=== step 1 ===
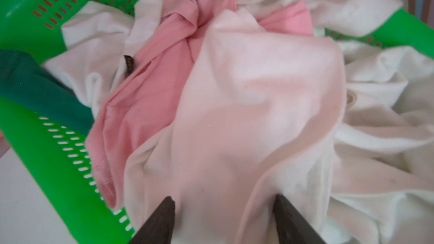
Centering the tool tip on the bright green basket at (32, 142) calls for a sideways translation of 5.7 inches to the left.
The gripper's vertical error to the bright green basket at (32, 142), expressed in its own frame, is 0.4 inches up.
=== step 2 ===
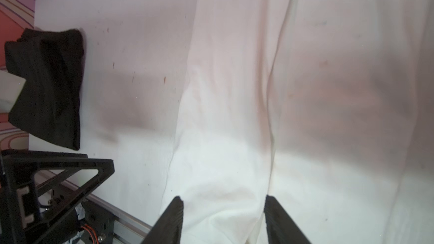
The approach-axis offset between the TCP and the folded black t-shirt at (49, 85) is 9.7 inches.
